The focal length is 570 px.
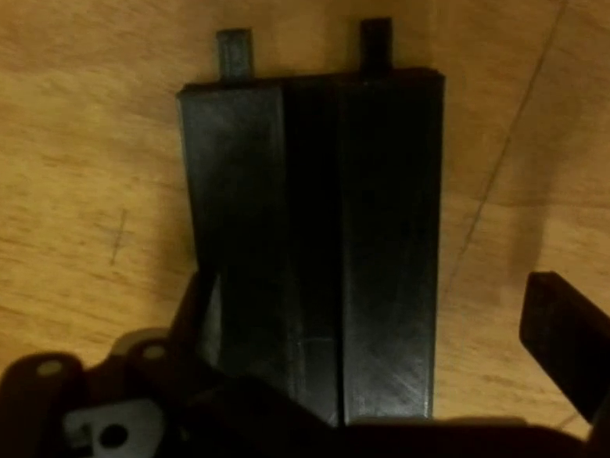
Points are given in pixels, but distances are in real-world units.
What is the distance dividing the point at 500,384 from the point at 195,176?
0.119 m

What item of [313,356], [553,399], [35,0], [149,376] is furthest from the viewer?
[553,399]

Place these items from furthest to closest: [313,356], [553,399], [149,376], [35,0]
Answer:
[553,399] → [313,356] → [35,0] → [149,376]

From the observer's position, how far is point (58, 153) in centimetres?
15.5

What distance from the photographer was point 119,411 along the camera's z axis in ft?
0.355

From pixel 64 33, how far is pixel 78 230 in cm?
5.6

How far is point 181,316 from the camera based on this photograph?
0.127m

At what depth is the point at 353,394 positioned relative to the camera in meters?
0.163

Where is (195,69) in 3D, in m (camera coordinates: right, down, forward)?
(-0.029, -0.042, 0.147)

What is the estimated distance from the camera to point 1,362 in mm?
182

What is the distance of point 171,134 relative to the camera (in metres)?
0.154

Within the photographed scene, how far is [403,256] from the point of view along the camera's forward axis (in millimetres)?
150

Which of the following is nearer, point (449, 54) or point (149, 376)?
point (149, 376)

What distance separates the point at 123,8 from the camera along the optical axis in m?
0.141

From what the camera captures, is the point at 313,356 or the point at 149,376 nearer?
the point at 149,376

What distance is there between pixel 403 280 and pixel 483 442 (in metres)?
0.061

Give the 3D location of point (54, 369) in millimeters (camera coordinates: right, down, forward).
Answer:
(-45, 25, 101)

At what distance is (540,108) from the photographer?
0.504 feet

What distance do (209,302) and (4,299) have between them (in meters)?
0.079

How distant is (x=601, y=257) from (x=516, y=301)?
0.087 ft

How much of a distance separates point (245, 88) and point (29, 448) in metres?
0.090

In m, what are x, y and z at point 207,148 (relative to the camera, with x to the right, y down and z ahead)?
(-0.024, -0.020, 0.140)
